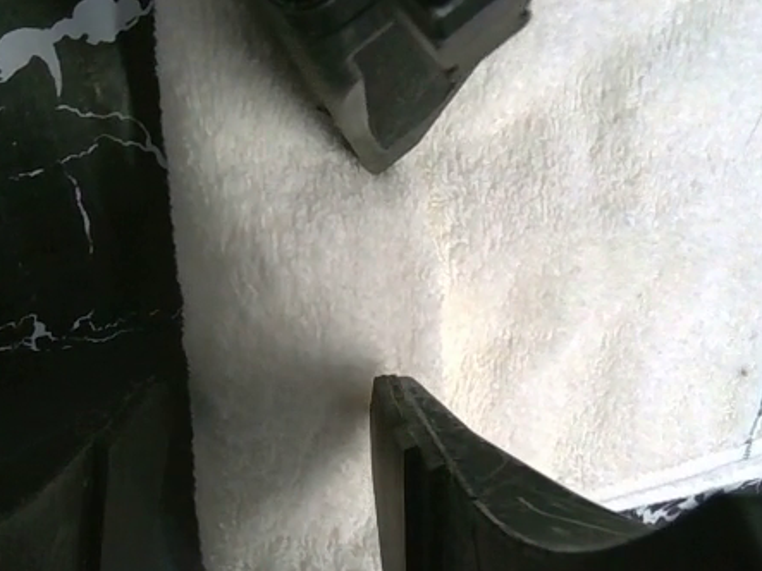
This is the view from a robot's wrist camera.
Input: Does the white towel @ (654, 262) lie on the left-hand or right-hand side of the gripper?
Output: Right, judging by the image.
Input: Is the gripper going to be short of the white towel even after moving 1.2 in in the direction it points? Answer yes or no.
Output: Yes.
